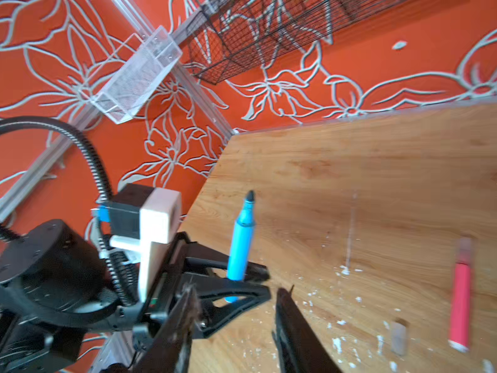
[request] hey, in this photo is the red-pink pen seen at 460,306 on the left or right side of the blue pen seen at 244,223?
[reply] right
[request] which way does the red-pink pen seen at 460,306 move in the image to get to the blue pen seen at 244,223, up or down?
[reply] up
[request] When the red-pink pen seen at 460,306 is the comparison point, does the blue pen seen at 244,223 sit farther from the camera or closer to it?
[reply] closer
